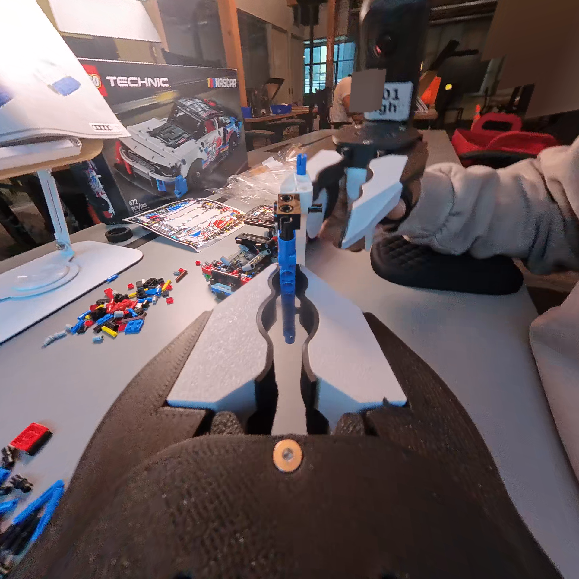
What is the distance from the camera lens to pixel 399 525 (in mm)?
41

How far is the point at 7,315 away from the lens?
292 mm

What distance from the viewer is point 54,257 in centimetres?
39.6

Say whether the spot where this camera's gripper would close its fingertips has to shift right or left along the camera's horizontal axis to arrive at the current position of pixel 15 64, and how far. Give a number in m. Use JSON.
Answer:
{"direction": "left", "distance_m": 0.318}

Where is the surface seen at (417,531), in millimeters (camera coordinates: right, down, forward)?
(22, 41, 41)

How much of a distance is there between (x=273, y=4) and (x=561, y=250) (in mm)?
7096

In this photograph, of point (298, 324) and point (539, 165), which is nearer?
point (298, 324)

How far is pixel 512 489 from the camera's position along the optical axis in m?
0.154

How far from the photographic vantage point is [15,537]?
0.457ft

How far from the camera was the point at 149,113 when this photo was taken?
47.6cm

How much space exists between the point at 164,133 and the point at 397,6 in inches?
19.91

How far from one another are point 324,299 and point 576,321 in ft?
0.767

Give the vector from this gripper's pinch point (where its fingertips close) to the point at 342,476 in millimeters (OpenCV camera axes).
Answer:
(10, 51, -105)

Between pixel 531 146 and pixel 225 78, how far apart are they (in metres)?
0.972

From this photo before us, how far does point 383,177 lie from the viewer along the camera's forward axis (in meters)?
0.170

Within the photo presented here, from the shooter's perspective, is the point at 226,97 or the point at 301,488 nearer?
the point at 301,488

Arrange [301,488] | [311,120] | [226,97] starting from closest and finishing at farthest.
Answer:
1. [301,488]
2. [226,97]
3. [311,120]

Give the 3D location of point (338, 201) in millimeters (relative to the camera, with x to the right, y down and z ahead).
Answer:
(49, -87, 241)

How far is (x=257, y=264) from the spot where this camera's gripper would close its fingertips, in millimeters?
197

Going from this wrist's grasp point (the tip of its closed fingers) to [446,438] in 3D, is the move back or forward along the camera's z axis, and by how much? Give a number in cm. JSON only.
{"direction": "back", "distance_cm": 9.6}

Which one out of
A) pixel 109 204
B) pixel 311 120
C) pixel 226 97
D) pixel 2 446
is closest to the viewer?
pixel 2 446

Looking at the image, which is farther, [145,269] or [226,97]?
[226,97]

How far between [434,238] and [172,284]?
14.24 inches

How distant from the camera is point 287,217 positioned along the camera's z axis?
3.89 inches

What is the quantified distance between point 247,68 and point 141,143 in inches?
220.89

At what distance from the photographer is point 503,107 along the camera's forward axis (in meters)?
4.086

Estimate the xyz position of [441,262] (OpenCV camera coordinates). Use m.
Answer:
(0.205, -0.037, 0.329)
